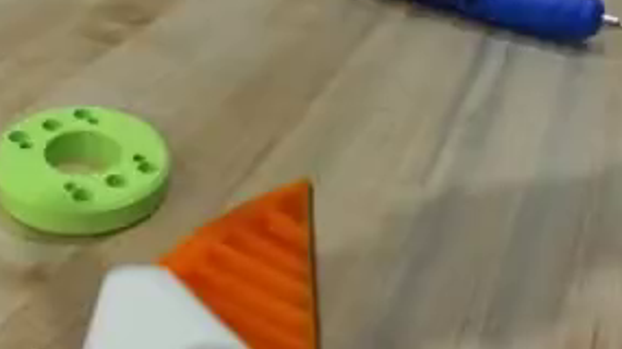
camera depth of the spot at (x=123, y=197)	15 inches.
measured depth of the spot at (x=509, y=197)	19 inches.
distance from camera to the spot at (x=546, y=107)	22 inches.
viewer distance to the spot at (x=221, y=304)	6 inches.
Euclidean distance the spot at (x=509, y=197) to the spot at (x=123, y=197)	9 inches.
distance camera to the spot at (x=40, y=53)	20 inches.
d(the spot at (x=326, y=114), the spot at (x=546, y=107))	7 inches.
